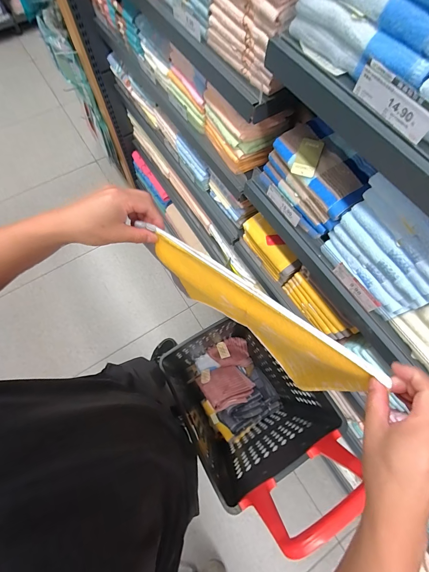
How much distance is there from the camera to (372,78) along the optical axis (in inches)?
12.17

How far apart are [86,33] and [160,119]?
1.724 feet

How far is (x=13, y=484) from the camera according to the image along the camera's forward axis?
201 mm

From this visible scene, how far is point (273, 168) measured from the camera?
0.586 m

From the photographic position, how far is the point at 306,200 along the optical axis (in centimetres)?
54.0

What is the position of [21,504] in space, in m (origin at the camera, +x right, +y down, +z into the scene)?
(-0.136, 0.153, 0.195)

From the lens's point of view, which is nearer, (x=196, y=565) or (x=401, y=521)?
(x=401, y=521)

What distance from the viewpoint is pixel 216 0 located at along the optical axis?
18.61 inches

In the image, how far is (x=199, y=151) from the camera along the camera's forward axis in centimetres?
87.0

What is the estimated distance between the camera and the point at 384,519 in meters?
0.241

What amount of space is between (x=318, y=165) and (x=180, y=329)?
3.992 ft

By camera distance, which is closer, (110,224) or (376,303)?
(110,224)

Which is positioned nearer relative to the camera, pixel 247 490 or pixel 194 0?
pixel 194 0

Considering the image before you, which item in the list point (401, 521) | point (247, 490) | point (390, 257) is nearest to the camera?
point (401, 521)

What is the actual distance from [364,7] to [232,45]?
0.268m

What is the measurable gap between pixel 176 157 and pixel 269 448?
3.543 feet

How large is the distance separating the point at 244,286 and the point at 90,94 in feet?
5.177

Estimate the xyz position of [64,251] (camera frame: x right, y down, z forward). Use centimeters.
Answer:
(-93.8, -21.5, 173.7)

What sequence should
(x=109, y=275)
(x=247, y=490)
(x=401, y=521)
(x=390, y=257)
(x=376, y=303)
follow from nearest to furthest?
(x=401, y=521) < (x=390, y=257) < (x=376, y=303) < (x=247, y=490) < (x=109, y=275)

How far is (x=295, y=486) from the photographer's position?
52.43 inches

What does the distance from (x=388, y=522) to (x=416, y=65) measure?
43.7 centimetres

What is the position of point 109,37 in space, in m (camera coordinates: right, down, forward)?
(-0.397, -0.940, 1.052)

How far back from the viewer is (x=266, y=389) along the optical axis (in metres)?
1.264
